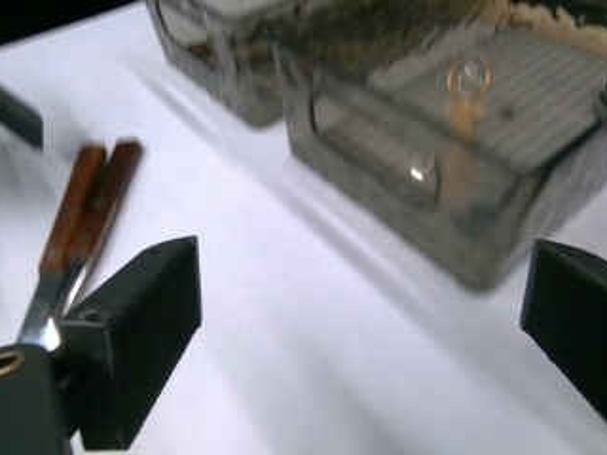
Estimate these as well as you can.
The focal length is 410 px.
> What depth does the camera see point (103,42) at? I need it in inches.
Point (103,42) has a depth from the camera of 16.1 inches.
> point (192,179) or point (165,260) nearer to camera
Comparing point (192,179) with point (165,260), the nearer to the camera is point (165,260).
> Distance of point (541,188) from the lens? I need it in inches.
The distance between the lens and point (541,188) is 5.3 inches.
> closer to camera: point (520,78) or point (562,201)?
From the camera's viewpoint, the closer of point (520,78) and point (562,201) is point (562,201).
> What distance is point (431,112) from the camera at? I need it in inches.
Point (431,112) appears at a camera distance of 10.9 inches.
